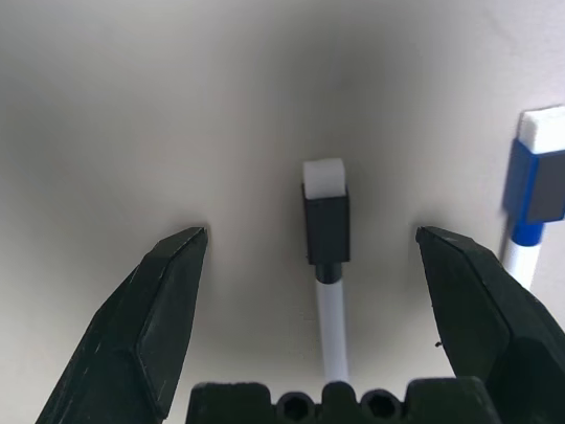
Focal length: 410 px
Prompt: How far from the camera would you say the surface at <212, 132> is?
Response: 0.111 m

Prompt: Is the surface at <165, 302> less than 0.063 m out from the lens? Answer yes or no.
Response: no

